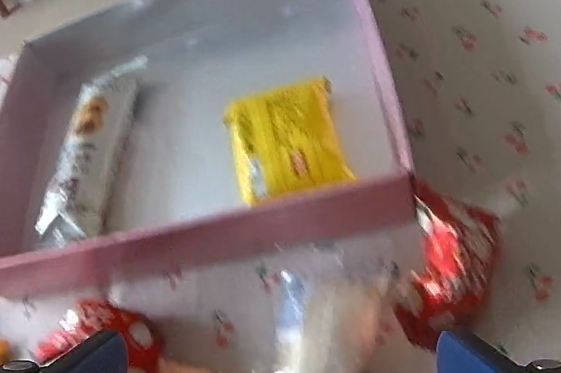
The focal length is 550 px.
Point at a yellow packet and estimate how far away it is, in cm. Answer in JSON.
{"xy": [285, 137], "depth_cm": 28.4}
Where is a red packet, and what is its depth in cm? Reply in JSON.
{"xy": [451, 266], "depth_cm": 21.4}
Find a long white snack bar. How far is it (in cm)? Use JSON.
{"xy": [94, 155], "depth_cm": 31.6}
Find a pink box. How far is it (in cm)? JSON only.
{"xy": [209, 236], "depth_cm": 26.0}
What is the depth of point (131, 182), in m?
0.336
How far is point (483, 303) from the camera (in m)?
0.234
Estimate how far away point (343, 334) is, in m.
0.231
